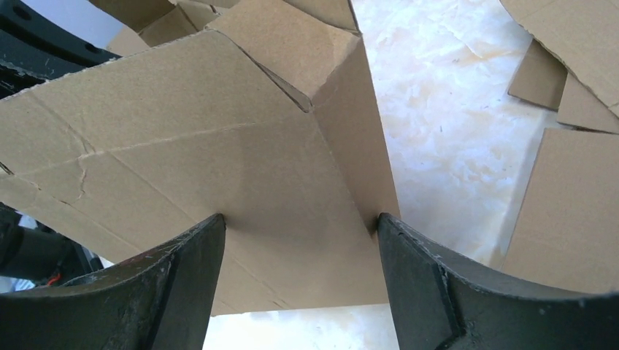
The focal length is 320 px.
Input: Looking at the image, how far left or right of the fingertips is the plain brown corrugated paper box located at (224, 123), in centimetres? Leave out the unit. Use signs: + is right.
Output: -2.5
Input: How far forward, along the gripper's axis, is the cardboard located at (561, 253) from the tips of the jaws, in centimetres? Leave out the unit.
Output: 0.8
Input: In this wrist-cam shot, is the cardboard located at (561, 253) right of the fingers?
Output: Yes
